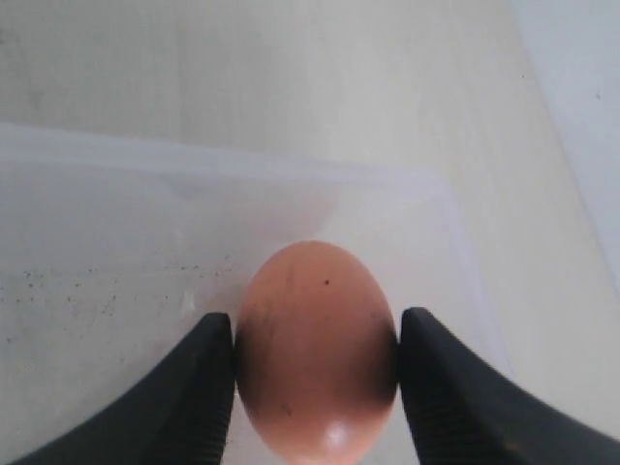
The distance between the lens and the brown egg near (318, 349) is 4.0 inches.
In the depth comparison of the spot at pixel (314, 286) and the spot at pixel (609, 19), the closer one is the spot at pixel (314, 286).
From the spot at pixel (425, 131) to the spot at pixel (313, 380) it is 7.1 inches.
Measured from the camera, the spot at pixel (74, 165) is 5.3 inches away.
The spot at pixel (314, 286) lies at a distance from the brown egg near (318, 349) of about 0.6 inches.
